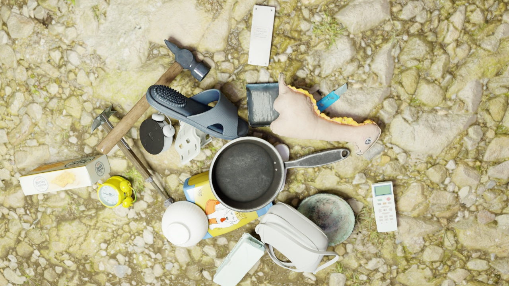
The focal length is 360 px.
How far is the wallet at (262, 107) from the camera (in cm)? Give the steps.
Opposite edges: (262, 83), (262, 126)
True size: about 10.9 cm
Apparent size = 126 - 83 = 43 px
Depth = focal length * true size / apparent size = 360 * 10.9 / 43 = 91.3 cm
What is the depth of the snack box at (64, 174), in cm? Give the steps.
Opposite edges: (19, 182), (110, 168)
True size: about 25.3 cm
Apparent size = sqrt((110 - 19)^2 + (182 - 168)^2) = 92 px
Depth = focal length * true size / apparent size = 360 * 25.3 / 92 = 99.0 cm
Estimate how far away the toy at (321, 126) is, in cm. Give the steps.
Opposite edges: (278, 82), (380, 136)
True size: about 27.2 cm
Apparent size = sqrt((380 - 278)^2 + (136 - 82)^2) = 115 px
Depth = focal length * true size / apparent size = 360 * 27.2 / 115 = 85.1 cm
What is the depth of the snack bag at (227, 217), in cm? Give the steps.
Opposite edges: (205, 234), (271, 206)
True size: about 18.9 cm
Apparent size = sqrt((271 - 205)^2 + (234 - 206)^2) = 72 px
Depth = focal length * true size / apparent size = 360 * 18.9 / 72 = 94.5 cm
